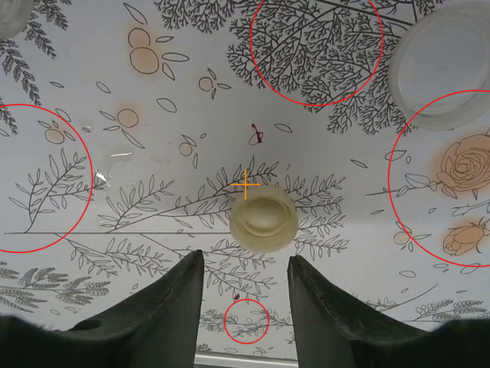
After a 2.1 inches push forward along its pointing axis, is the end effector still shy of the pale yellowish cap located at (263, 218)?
no
